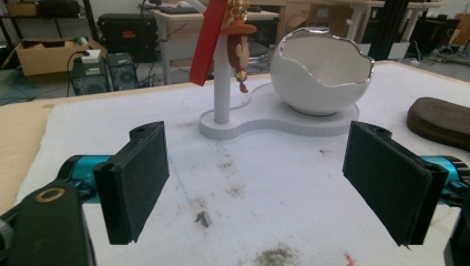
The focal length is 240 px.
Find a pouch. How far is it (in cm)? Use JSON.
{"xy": [438, 120], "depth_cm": 32.2}
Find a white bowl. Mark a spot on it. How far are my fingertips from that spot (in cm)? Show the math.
Where the fingertips would meet: at (255, 148), depth ≈ 11.4 cm
White bowl: at (322, 69), depth ≈ 38.2 cm
Ahead = object depth − fingertip depth = 38.2 − 11.4 = 26.8 cm
Right of the fingertips ≈ 12.9 cm
Down from the fingertips ≈ -10.9 cm
Straight-line distance = √(ahead² + right² + down²) = √(26.8² + 12.9² + (-10.9)²) = 31.7 cm
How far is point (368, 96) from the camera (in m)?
0.451
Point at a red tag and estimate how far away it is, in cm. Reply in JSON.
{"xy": [214, 13], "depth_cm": 22.2}
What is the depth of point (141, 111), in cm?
35.5
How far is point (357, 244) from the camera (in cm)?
18.8
